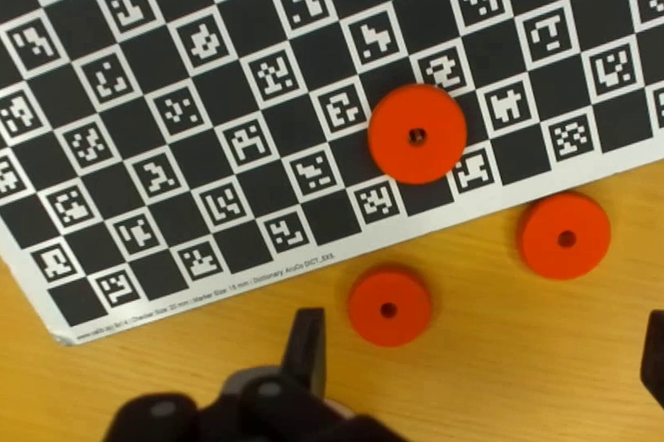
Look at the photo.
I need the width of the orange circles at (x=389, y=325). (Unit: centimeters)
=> Around 3.7 cm
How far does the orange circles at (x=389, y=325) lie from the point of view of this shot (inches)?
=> Around 10.2 in
